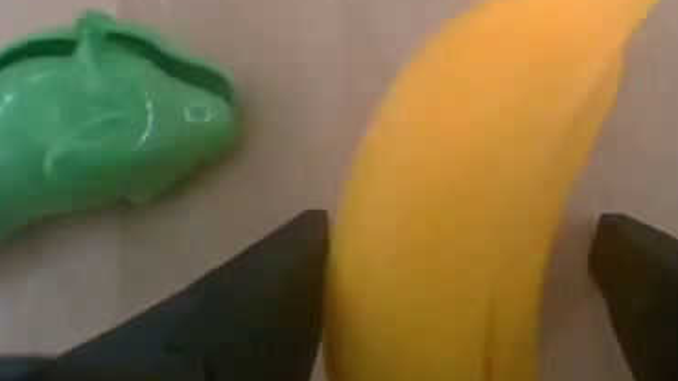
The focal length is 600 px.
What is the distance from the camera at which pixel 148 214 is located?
0.119m

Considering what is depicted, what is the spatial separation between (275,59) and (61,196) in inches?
1.73

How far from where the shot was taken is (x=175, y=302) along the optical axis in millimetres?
74

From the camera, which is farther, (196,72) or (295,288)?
(196,72)

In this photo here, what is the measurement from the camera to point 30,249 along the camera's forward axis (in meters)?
0.123

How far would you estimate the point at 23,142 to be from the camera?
97 mm

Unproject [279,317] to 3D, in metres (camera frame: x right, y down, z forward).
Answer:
(-0.007, 0.016, 0.079)

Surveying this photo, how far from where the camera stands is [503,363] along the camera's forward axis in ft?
0.294

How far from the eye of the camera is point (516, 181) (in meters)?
0.085

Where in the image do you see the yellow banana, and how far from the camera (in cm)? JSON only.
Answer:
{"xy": [465, 232], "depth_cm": 8.6}

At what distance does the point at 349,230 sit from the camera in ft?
0.306

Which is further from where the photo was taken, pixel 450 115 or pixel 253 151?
pixel 253 151

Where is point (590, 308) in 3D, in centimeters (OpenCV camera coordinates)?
(4.5, 2.1, 10.3)

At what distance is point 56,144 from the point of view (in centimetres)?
9.7

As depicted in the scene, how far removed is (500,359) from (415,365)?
1.3 cm

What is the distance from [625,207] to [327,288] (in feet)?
0.180
